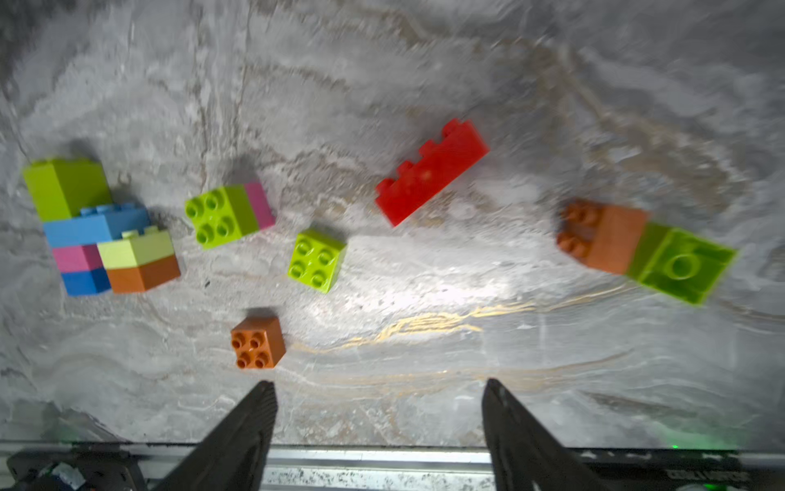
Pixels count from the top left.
In which lateral direction, left or right, does the loose lime green cube brick at pixel (316, 260) sit relative to the gripper?
left

In which lateral direction, left or right, does the long red brick at pixel (431, 172) sit relative to the gripper?
right

In which lateral direction, left or right, does the small orange cube brick at pixel (258, 342) sit relative to the gripper?
left

Tell me whether the jaws would still fall short of the loose lime green cube brick at pixel (316, 260) once pushed 5.5 cm along their axis. Yes or no?
yes

